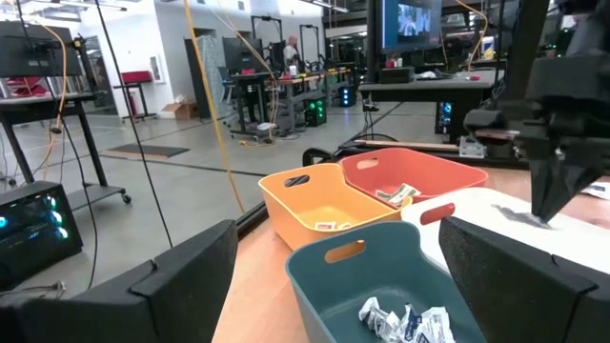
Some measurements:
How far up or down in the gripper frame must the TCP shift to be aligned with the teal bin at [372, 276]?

Down 6.5 in.

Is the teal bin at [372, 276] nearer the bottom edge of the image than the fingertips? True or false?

True.

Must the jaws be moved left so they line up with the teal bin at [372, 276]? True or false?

False.

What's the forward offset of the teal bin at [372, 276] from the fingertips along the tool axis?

About 7.2 in.

